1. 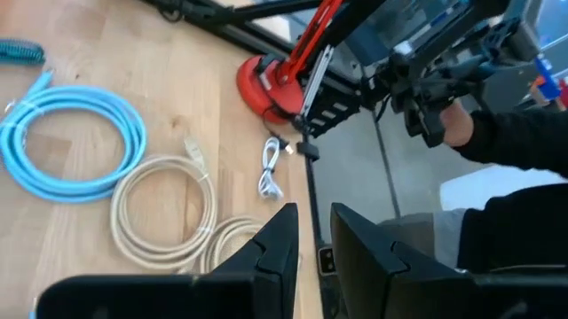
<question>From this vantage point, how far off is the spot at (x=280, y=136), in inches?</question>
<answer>Depth: 21.2 inches.</answer>
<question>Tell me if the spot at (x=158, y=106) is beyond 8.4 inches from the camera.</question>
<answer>Yes</answer>
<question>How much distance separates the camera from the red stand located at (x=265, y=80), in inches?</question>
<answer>About 21.3 inches.</answer>
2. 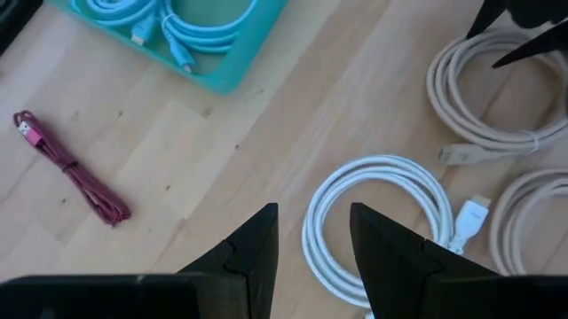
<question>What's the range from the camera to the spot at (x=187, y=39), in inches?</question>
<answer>I'd say 11.7 inches.</answer>
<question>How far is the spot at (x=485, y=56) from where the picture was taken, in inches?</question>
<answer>Maybe 11.5 inches.</answer>
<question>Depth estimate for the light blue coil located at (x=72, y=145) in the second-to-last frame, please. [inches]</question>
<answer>That's 13.2 inches.</answer>
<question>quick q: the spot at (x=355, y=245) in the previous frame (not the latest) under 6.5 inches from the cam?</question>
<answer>Yes</answer>
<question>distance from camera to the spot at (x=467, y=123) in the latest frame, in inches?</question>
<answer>Depth: 10.9 inches.</answer>
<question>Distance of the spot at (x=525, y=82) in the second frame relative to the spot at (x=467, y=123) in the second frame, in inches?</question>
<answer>It's about 3.1 inches.</answer>
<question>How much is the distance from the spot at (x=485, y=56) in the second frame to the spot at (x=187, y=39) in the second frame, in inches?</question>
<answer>Roughly 12.1 inches in a straight line.</answer>
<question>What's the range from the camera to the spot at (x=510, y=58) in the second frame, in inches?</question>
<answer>9.8 inches from the camera.</answer>
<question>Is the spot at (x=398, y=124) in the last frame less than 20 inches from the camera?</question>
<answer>Yes</answer>
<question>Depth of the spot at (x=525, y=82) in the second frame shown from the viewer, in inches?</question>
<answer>Approximately 11.3 inches.</answer>
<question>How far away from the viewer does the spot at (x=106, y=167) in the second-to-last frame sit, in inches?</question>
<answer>Depth: 13.7 inches.</answer>
